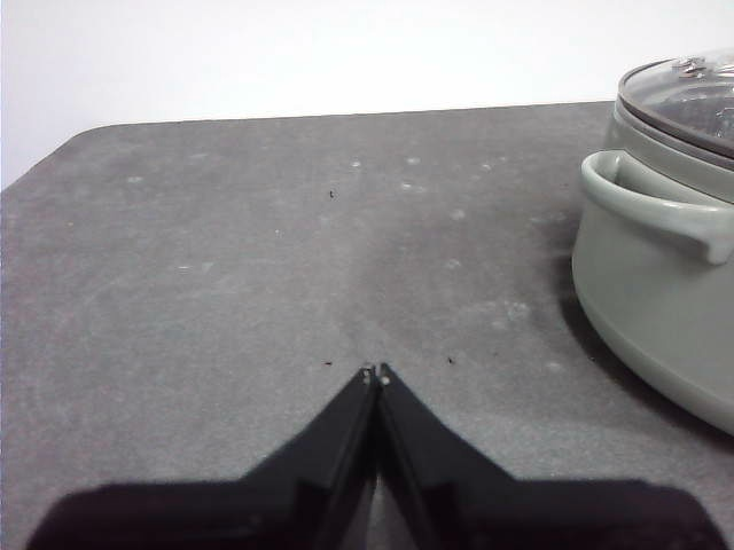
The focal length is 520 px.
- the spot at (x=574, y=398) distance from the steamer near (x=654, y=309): 2.6 inches
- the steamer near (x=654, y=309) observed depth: 9.7 inches
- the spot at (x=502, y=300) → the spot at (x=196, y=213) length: 11.8 inches
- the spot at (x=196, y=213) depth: 19.4 inches
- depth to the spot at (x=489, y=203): 19.6 inches
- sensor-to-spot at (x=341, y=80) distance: 29.2 inches
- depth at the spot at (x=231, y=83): 28.7 inches
